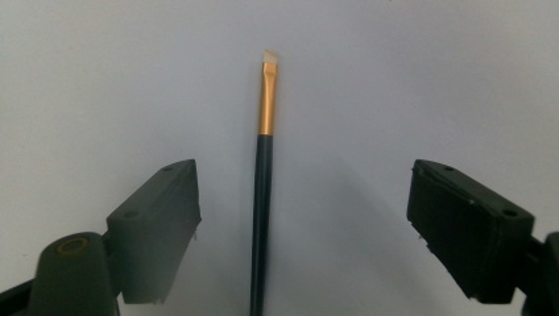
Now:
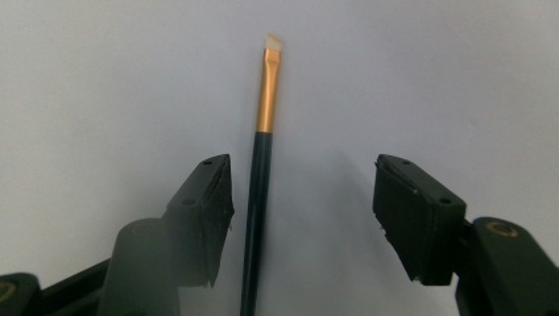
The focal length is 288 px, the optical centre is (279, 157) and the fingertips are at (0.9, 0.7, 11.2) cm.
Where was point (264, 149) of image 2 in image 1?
[266, 151]
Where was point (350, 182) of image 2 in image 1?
[356, 190]
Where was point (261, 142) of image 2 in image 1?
[263, 144]
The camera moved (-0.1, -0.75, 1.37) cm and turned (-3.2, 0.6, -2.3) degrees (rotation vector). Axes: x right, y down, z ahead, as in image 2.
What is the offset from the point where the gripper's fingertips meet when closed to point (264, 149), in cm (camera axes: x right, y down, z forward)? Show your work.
In image 1: (266, 151)
Lens distortion: small
With the camera's turn undone = (266, 151) rotated by (3.2, -0.6, 2.3) degrees = (264, 134)
Parallax in y = 134 − 149 = -15 px
Pixels from centre = 134 − 157 = -23 px
Depth = (focal length × move down − pixels from centre × move ahead) ÷ parallax = (288 × (-0.75) − (-23) × 1.37) ÷ (-15) = (-216 − (-31.51)) ÷ (-15) = -184.49 ÷ (-15) = 12.3 cm
Right of the camera = (x − centre x) × depth ÷ focal length = (264 − 279) × 12.3 ÷ 288 = -0.6 cm
Down from the camera = (y − centre y) × depth ÷ focal length = (149 − 157) × 12.3 ÷ 288 = -0.3 cm
Offset = (right, down, depth) − fingertips = (-0.6, -0.3, 12.3) − (0.9, 0.7, 11.2) = (-1.5, -1.0, 1.1) cm
Between the fingers? maybe
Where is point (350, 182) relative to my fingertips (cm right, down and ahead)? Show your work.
In image 1: (356, 190)
Lens distortion: small
With the camera's turn undone = (356, 190) rotated by (3.2, -0.6, 2.3) degrees = (351, 177)
Parallax in y = 177 − 182 = -5 px, too small to triangulate
Depth by eye ≈ 12.6 cm
Right of the camera = (x − centre x) × depth ÷ focal length = (350 − 279) × 12.6 ÷ 288 = 3.1 cm
Down from the camera = (y − centre y) × depth ÷ focal length = (182 − 157) × 12.6 ÷ 288 = 1.1 cm
Offset = (right, down, depth) − fingertips = (3.1, 1.1, 12.6) − (0.9, 0.7, 11.2) = (2.2, 0.4, 1.4) cm
Between the fingers? maybe
